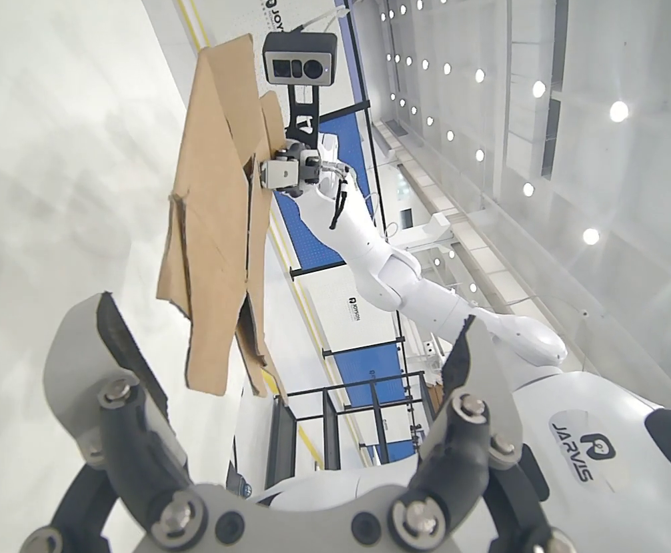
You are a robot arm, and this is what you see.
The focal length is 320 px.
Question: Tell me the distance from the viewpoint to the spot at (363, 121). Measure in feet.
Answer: About 9.3 ft.

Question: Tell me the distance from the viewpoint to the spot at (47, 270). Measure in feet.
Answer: About 0.7 ft.

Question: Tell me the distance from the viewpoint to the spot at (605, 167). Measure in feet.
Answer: About 11.7 ft.

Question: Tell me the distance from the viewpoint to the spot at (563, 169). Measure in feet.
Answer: About 13.6 ft.

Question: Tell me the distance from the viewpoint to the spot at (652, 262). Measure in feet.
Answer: About 10.6 ft.

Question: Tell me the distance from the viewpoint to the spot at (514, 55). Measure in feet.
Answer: About 14.2 ft.

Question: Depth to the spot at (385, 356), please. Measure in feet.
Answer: Around 12.6 ft.

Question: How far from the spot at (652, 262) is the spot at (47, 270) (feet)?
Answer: Just about 14.7 ft.

